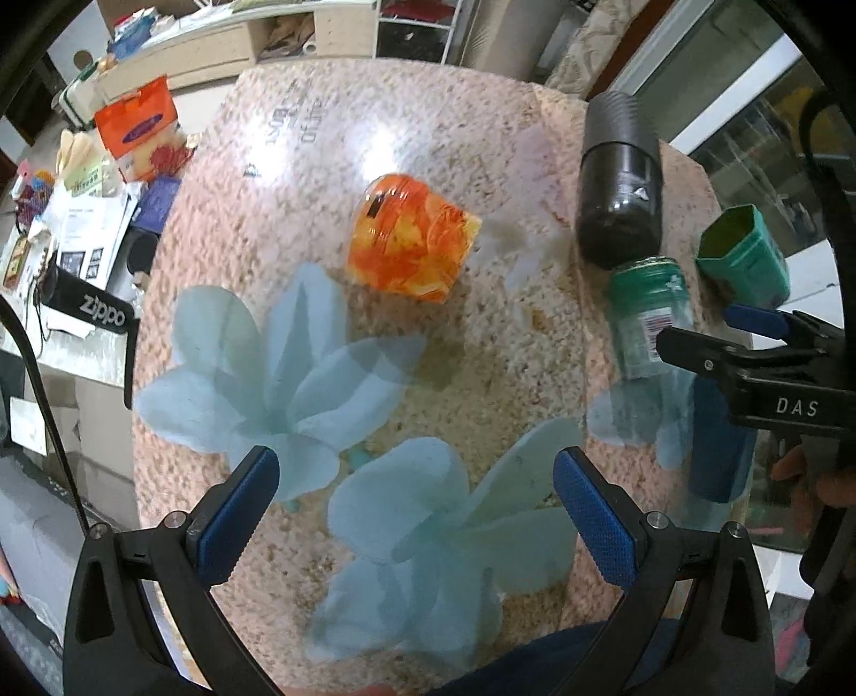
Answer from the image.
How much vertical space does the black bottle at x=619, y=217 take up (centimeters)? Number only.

7.4

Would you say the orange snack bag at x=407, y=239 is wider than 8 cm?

No.

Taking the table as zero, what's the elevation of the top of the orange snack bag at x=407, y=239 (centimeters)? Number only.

6.5

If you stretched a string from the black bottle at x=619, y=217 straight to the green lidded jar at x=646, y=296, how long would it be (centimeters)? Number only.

5.4

